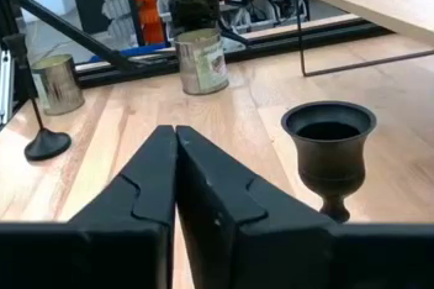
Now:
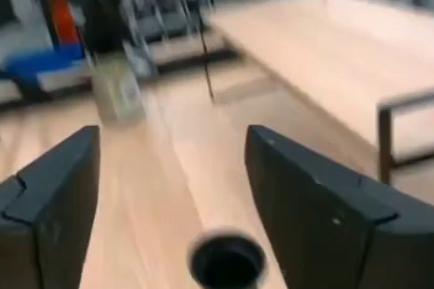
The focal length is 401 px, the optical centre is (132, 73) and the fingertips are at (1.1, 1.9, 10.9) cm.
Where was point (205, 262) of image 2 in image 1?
[302, 124]
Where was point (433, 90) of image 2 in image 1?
out of view
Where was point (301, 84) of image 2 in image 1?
[418, 22]
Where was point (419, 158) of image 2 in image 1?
out of view
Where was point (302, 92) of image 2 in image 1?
[421, 28]
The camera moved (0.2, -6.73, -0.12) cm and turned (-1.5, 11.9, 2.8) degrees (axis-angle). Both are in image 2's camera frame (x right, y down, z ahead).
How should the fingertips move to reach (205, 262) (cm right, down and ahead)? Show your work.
Same point in image 1: (302, 124)
Lens distortion: small
Corrected for the turn = (302, 124) rotated by (1.5, -11.9, -2.8) degrees = (212, 105)
Disparity in y = 105 - 262 = -157 px
Pixels from centre = 105 - 73 = 32 px
Depth = (focal length · move down - pixels from centre · move ahead) / disparity = (401 · (-6.73) - 32 · (-0.12)) / (-157) = (-2698.73 - (-3.84)) / (-157) = -2694.89 / (-157) = 17.2 cm
Right of the camera = (x - centre x) · depth / focal length = (205 - 132) · 17.2 / 401 = 3.1 cm
Down from the camera = (y - centre y) · depth / focal length = (262 - 73) · 17.2 / 401 = 8.1 cm
Offset = (right, down, depth) - fingertips = (3.1, 8.1, 17.2) - (1.1, 1.9, 10.9) = (2.0, 6.2, 6.3) cm
Would closing now pinch that exact spot? no
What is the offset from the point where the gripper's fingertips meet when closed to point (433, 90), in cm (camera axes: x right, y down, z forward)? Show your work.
Same point in image 1: out of view, so can't triangulate
Depth ≈ 26.2 cm
Right of the camera ≈ 19.9 cm
Down from the camera ≈ 1.1 cm
Offset = (right, down, depth) - fingertips = (19.9, 1.1, 26.2) - (1.1, 1.9, 10.9) = (18.8, -0.8, 15.3) cm
Would closing now pinch that exact spot? no
